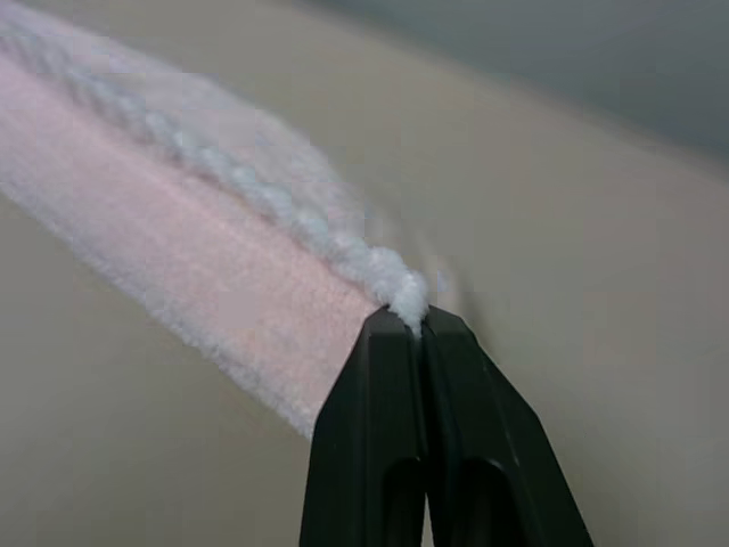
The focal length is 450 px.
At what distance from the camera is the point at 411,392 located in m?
0.066

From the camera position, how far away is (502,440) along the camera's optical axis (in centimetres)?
6.0

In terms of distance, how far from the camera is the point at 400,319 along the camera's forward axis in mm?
86

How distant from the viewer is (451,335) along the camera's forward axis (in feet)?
0.255

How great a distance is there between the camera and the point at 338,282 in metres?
0.107

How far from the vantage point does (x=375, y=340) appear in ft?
0.251

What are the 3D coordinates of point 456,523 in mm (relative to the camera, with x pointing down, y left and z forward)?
(34, -13, 61)

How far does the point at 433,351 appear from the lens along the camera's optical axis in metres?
0.075

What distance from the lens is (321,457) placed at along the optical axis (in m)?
0.060

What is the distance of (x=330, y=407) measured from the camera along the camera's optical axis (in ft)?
0.222

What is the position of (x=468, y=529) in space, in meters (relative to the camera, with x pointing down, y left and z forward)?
(0.035, -0.015, 0.061)
